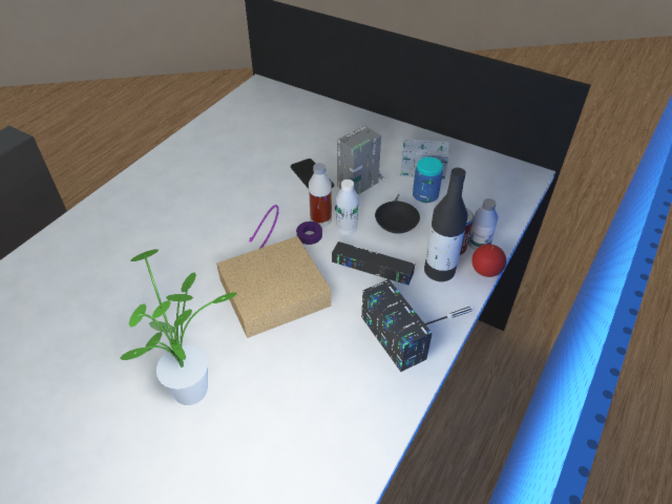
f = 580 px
A string stretched from the spot at pixel [229, 268] to the bottle at [347, 208] would measure 0.32 m.
The spot at pixel [225, 252] lies at a distance from the spot at pixel [589, 235] of about 1.81 m.
The distance between the lens and the bottle at [347, 208] is 1.43 m.
Seen from the camera, the spot at pixel [44, 204] lies at a depth of 2.39 m.
The spot at pixel [348, 216] is at a depth of 1.45 m.
In camera coordinates, the spot at pixel [225, 252] has a depth of 1.45 m.
